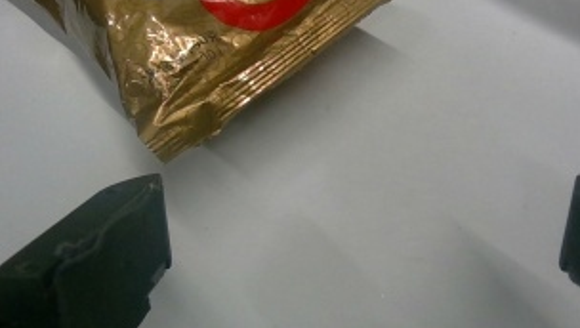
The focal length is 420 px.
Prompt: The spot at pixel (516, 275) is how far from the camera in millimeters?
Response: 111

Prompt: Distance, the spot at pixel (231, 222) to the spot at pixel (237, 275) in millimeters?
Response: 17

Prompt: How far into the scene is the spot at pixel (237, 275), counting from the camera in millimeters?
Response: 121

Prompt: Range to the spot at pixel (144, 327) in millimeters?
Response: 117

